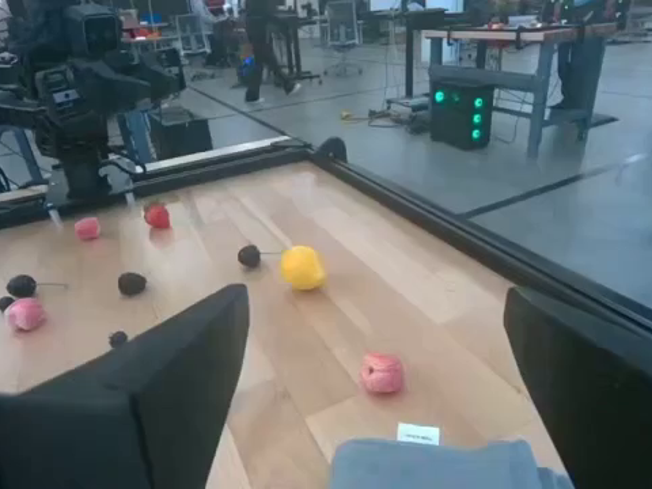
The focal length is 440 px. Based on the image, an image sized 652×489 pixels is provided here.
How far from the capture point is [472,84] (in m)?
3.605

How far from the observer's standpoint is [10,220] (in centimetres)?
65.7

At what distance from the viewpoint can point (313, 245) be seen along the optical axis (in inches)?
20.80

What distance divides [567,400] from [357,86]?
5432 mm

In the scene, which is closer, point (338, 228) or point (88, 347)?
point (88, 347)

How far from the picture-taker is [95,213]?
0.668 metres

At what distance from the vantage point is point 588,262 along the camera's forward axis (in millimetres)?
2071

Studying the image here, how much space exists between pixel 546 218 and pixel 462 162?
1.093 metres

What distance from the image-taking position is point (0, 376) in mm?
368

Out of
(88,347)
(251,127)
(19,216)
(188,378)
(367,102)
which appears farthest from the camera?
(367,102)

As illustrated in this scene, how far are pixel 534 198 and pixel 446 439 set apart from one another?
281.2 centimetres

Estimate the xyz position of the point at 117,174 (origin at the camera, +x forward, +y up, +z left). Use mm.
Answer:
(732, 115, 342)

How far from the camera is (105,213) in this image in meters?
0.667

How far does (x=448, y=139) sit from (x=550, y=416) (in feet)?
13.424

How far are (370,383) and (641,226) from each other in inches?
104.45

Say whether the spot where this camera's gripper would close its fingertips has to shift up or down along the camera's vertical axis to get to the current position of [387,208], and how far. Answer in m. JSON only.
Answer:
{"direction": "up", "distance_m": 0.068}

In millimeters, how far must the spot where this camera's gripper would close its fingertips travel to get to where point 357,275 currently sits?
358

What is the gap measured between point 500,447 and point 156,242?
46.7 cm

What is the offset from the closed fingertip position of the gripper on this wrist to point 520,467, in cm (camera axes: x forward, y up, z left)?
(11.6, -9.7, -8.7)

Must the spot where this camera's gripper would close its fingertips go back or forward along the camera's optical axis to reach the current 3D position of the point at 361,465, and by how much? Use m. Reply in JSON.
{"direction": "forward", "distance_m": 0.136}

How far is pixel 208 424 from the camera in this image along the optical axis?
0.084 meters

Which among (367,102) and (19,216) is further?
(367,102)

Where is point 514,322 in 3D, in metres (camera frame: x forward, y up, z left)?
(0.101, -0.018, -0.044)

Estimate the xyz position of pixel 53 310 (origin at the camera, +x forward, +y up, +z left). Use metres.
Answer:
(0.450, -0.066, 0.274)

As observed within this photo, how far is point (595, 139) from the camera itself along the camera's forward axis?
3.725 m

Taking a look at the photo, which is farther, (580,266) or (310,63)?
(310,63)

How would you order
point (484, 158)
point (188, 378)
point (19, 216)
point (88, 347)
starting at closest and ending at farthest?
point (188, 378) < point (88, 347) < point (19, 216) < point (484, 158)
